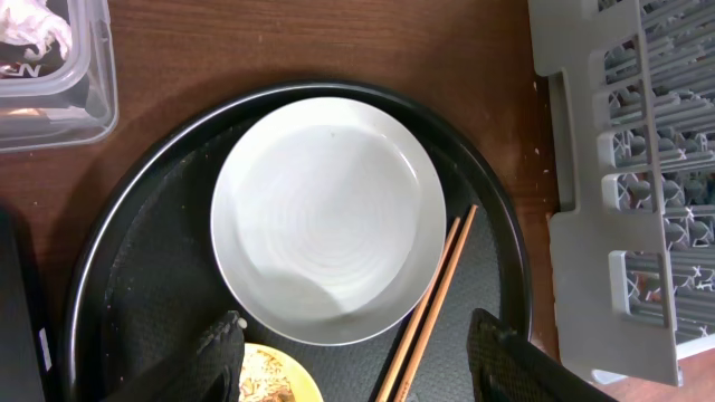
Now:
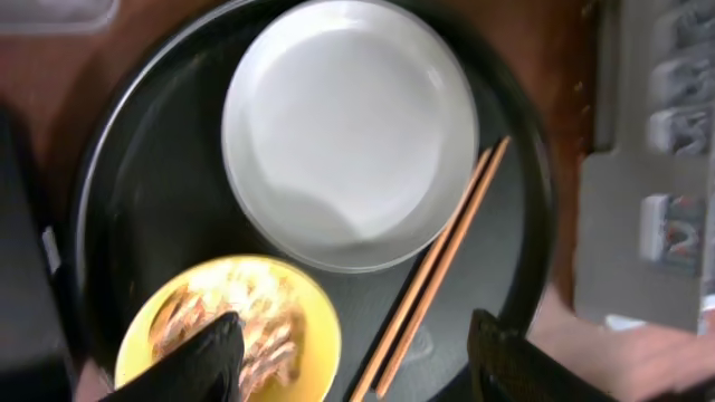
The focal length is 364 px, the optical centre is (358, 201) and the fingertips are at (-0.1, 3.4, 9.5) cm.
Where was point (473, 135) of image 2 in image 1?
[443, 207]
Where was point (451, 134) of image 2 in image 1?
[424, 207]
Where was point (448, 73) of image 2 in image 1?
[415, 153]
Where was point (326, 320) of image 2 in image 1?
[312, 396]
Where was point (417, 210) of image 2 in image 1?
[396, 280]
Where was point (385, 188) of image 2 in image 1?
[365, 261]
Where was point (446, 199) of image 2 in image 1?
[423, 267]
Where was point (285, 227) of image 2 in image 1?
[269, 307]
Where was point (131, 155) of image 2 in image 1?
[125, 250]
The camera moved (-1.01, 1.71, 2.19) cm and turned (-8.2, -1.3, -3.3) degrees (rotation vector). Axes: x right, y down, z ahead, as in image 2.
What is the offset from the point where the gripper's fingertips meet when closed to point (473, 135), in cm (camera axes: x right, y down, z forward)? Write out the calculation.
In image 1: (443, 207)
Lens distortion: small
Without the rotation = (443, 207) rotated by (8.2, 1.3, 3.3) degrees = (453, 160)
Parallax in y = 160 - 135 = 25 px
Pixels from centre = 160 - 201 = -41 px
Depth = (focal length * move down - pixels from centre * move ahead) / parallax = (364 * 1.71 - (-41) * 2.19) / 25 = (622.44 - (-89.79)) / 25 = 712.23 / 25 = 28.5 cm
Right of the camera = (x - centre x) * depth / focal length = (473 - 358) * 28.5 / 364 = 9.0 cm
Down from the camera = (y - centre y) * depth / focal length = (135 - 201) * 28.5 / 364 = -5.2 cm
Offset = (right, down, depth) - fingertips = (9.0, -5.2, 28.5) - (-0.1, 3.4, 9.5) = (9.1, -8.6, 19.0) cm
Between the fingers? no
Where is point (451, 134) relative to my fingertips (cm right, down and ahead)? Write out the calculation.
In image 1: (424, 207)
Lens distortion: small
Without the rotation = (424, 207) rotated by (8.2, 1.3, 3.3) degrees = (434, 159)
Parallax in y = 159 - 134 = 25 px
Pixels from centre = 159 - 201 = -42 px
Depth = (focal length * move down - pixels from centre * move ahead) / parallax = (364 * 1.71 - (-42) * 2.19) / 25 = (622.44 - (-91.98)) / 25 = 714.42 / 25 = 28.6 cm
Right of the camera = (x - centre x) * depth / focal length = (451 - 358) * 28.6 / 364 = 7.3 cm
Down from the camera = (y - centre y) * depth / focal length = (134 - 201) * 28.6 / 364 = -5.3 cm
Offset = (right, down, depth) - fingertips = (7.3, -5.3, 28.6) - (-0.1, 3.4, 9.5) = (7.4, -8.7, 19.1) cm
Between the fingers? no
